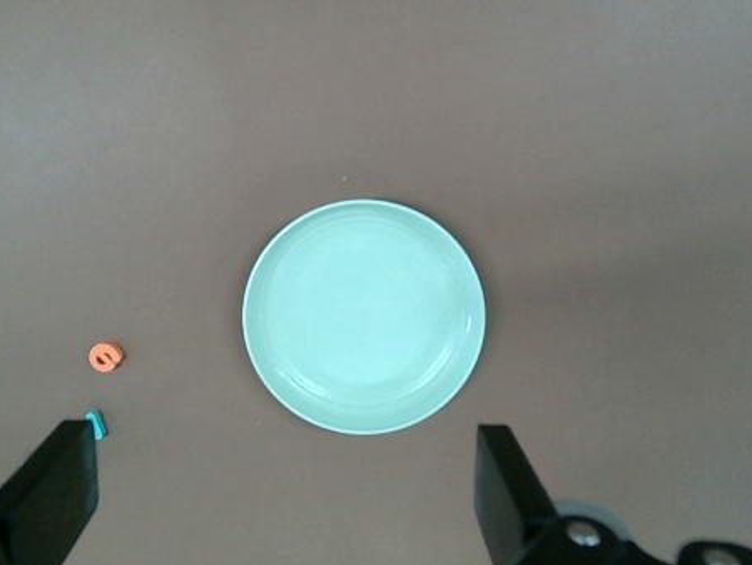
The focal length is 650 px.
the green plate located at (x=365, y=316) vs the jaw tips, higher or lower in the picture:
higher
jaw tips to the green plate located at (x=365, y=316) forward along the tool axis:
379 mm
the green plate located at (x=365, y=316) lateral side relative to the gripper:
right
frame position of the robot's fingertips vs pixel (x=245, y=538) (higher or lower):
higher
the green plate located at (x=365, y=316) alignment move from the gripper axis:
right: 40 mm and down: 81 mm
